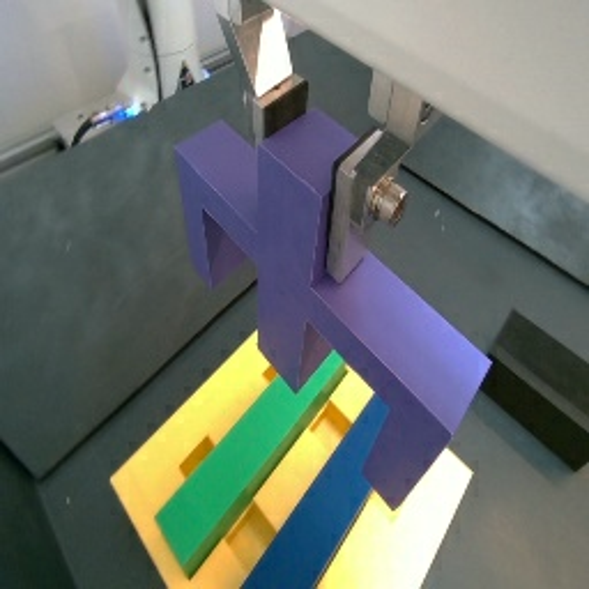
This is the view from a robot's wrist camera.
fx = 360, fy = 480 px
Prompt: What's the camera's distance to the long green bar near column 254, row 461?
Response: 29.9 cm, roughly.

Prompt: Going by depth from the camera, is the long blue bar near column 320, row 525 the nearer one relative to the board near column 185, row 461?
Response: Yes

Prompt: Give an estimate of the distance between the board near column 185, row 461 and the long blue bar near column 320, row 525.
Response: Looks like 13.2 cm.

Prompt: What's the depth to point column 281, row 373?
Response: It's about 20.0 cm away.

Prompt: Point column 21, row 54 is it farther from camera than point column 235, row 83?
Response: Yes

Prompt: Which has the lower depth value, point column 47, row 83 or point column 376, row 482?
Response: Point column 376, row 482.

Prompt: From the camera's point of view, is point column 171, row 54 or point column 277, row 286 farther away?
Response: Farther: point column 171, row 54

